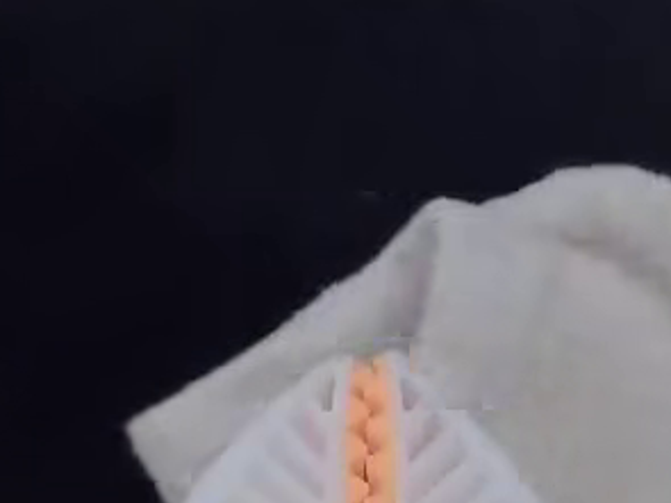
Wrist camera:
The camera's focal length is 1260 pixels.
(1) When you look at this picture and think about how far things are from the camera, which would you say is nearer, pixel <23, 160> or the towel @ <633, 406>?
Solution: towel @ <633, 406>
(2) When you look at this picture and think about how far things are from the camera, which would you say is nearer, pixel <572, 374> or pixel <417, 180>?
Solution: pixel <572, 374>
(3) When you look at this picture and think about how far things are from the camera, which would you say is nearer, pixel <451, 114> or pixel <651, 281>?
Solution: pixel <651, 281>
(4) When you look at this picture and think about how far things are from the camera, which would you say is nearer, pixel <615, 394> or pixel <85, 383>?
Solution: pixel <615, 394>
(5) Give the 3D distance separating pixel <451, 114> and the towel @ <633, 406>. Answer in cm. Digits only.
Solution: 9.1
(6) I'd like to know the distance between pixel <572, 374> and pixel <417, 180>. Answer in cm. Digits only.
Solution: 6.7
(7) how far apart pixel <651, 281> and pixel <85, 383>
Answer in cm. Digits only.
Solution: 13.4
